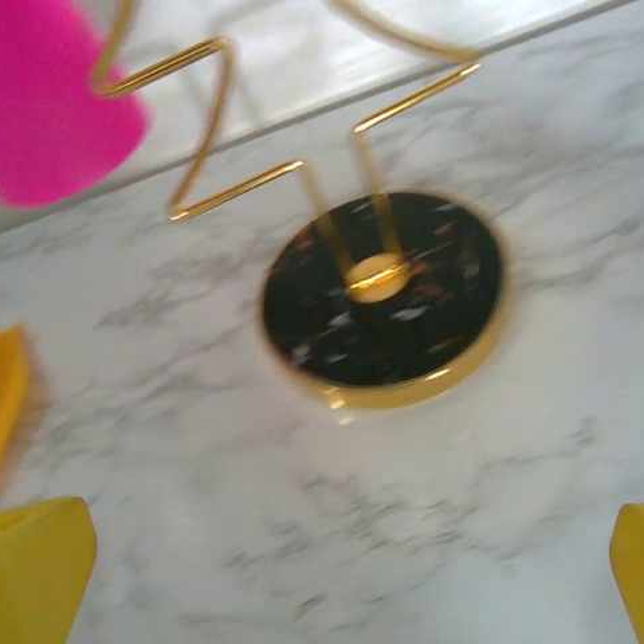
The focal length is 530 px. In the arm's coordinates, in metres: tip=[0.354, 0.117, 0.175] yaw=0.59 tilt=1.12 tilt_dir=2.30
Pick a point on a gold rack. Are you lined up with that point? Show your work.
Gold rack: at (384, 302)
Where the gripper would land if lowered vertically: below the picture
Offset right in the picture ≈ -0.022 m
Offset up in the picture ≈ 0.170 m
Picture right, in the arm's axes = (cos(yaw), sin(yaw)) = (cos(0.59), sin(0.59)) = (0.831, 0.556)
Picture up, in the arm's axes = (-sin(yaw), cos(yaw)) = (-0.556, 0.831)
Move = offset right × picture right + offset up × picture up = -0.022 × (0.831, 0.556) + 0.170 × (-0.556, 0.831) = (-0.113, 0.129) m
Target = tip + move = (0.354, 0.117) + (-0.113, 0.129) = (0.241, 0.246) m
Length of the move = √((-0.113)² + 0.129²) = 0.171 m
Lined up (within 0.02 m)? 0.171 ≥ 0.02, so no
